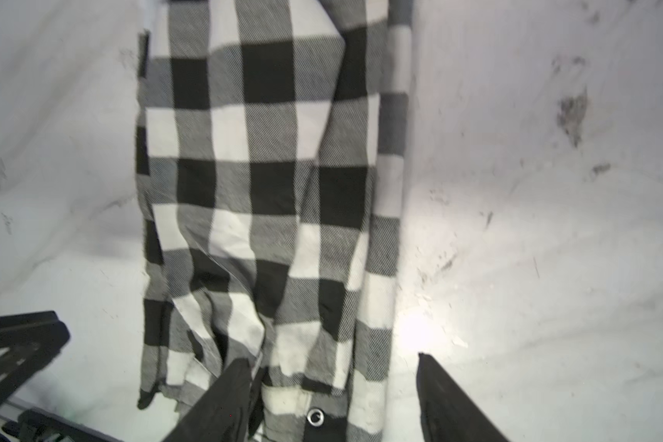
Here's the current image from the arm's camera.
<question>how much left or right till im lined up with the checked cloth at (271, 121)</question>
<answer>About 0.040 m to the left, I think.</answer>
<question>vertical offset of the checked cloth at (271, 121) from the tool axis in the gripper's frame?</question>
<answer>0.065 m up relative to the gripper axis.</answer>
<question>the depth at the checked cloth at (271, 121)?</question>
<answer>Approximately 0.183 m.</answer>
